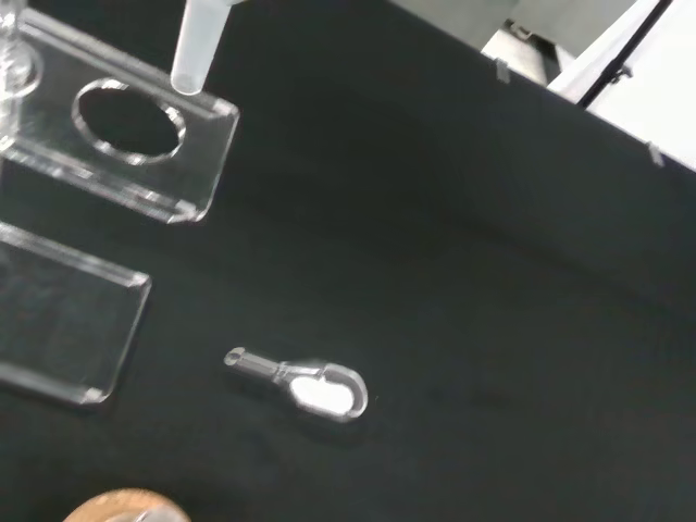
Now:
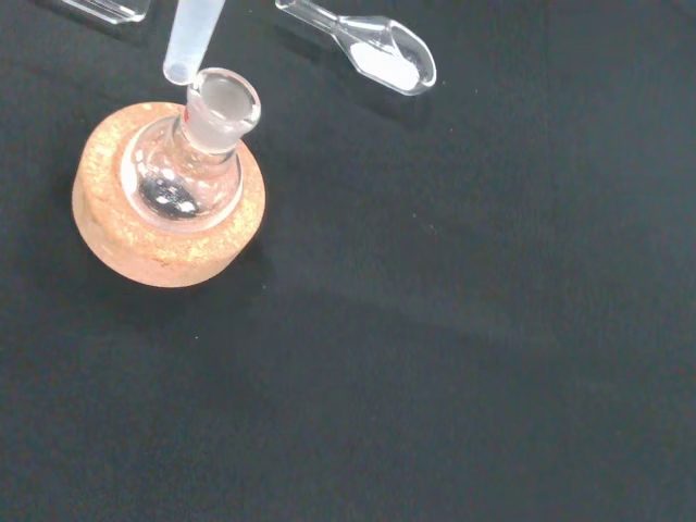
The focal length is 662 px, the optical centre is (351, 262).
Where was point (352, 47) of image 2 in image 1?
[292, 382]
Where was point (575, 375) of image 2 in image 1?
out of view
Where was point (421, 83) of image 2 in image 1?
[354, 409]
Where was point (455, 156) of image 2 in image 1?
[386, 473]
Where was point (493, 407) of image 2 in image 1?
out of view
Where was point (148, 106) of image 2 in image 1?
[104, 498]
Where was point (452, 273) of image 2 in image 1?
out of view
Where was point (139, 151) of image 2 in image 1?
out of view
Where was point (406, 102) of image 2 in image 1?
[341, 425]
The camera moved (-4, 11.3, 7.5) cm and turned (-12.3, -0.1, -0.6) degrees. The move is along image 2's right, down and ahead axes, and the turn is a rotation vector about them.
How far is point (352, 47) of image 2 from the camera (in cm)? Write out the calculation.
Match in image 1: (292, 382)
Lens distortion: small
With the camera's turn undone = (292, 382) rotated by (12.3, 0.1, 0.6) degrees = (294, 238)
Parallax in y = 238 - 47 = 191 px
Pixels from centre = 238 - 262 = -24 px
Depth = (focal length * move down - pixels from centre * move ahead) / parallax = (662 * 11.3 - (-24) * 7.5) / 191 = (7480.6 - (-180)) / 191 = 7660.6 / 191 = 40.1 cm
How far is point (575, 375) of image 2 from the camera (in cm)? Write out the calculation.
Match in image 1: out of view, so can't triangulate
Depth: about 40.1 cm
